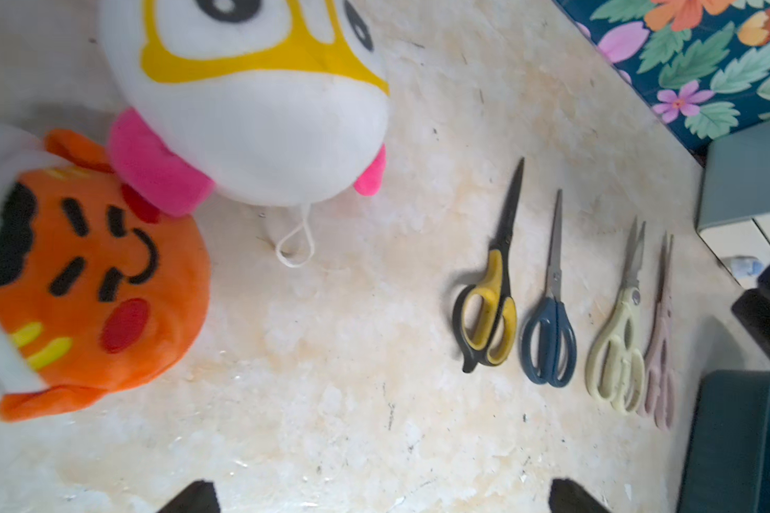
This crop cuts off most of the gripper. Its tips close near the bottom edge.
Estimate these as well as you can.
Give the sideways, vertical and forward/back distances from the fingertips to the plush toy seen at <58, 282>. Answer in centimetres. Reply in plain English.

About 10.8 cm to the left, 4.1 cm up and 4.2 cm forward.

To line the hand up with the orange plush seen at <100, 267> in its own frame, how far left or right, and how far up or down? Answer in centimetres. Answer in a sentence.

The alignment correction needed for the orange plush seen at <100, 267> in the gripper frame is 9.9 cm to the left and 4.3 cm up.

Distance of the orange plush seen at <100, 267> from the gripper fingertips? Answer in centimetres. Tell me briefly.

Close to 11.9 cm.

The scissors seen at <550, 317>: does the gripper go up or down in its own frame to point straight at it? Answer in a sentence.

To aim directly at the scissors seen at <550, 317>, the end effector must shift, in its own frame, down.

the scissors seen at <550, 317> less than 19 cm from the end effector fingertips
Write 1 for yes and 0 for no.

0

